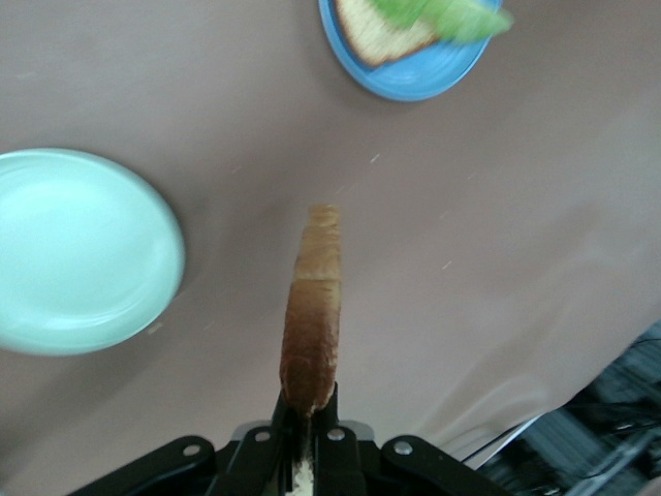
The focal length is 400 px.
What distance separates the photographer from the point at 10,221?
354 millimetres

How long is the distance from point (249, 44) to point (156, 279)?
25.0 cm

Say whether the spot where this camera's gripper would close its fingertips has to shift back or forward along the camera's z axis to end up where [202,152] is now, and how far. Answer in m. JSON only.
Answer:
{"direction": "forward", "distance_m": 0.231}

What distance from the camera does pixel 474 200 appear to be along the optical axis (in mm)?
533

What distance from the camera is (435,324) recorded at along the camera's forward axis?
1.939ft

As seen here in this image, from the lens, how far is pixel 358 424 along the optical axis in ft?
2.003

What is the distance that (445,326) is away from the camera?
23.61 inches

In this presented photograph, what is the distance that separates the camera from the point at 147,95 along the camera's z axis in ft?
1.184

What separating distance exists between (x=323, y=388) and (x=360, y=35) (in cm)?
36.2

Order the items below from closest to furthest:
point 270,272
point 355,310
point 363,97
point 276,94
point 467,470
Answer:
point 467,470 < point 276,94 < point 363,97 < point 270,272 < point 355,310

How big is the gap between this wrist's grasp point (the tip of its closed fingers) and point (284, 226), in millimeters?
307

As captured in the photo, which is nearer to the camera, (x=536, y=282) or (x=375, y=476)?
(x=375, y=476)

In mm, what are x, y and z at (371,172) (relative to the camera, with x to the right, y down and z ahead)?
(43, -94, 467)

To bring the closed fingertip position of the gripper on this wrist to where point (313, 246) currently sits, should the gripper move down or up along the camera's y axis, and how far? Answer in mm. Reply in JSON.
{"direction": "up", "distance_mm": 65}

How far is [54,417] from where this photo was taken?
441 millimetres

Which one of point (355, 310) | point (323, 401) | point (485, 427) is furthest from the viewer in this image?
point (485, 427)

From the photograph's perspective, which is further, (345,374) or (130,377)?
(345,374)

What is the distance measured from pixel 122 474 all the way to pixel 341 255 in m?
0.402

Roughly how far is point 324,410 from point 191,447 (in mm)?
44

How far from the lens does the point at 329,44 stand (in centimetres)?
39.9

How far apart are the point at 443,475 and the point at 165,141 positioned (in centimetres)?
37.5

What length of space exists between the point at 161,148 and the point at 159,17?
0.112 m

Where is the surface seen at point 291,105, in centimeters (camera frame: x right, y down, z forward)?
(-4.3, -15.0, 40.8)

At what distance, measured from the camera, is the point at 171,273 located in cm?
41.2

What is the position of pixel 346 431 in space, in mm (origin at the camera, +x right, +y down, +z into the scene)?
(4, 54, 120)

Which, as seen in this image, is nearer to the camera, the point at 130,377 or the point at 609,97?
the point at 130,377

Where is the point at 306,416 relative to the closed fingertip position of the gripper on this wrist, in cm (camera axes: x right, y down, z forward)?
(0.1, -0.8, -3.4)
